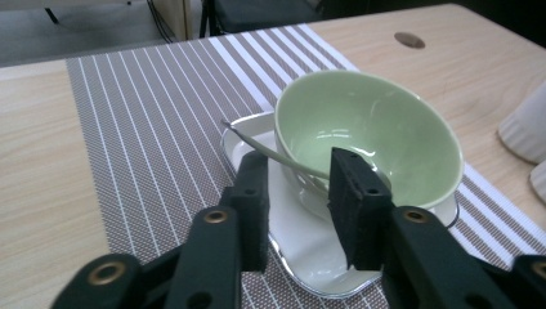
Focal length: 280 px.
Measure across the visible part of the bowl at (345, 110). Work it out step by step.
Physical size ≈ 12.0 cm
Edges: (280, 94), (461, 173)
Size in pixels = √((461 − 280)² + (173 − 94)²) = 197 px
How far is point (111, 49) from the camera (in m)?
1.36
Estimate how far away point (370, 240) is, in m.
0.08
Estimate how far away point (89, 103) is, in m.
0.25
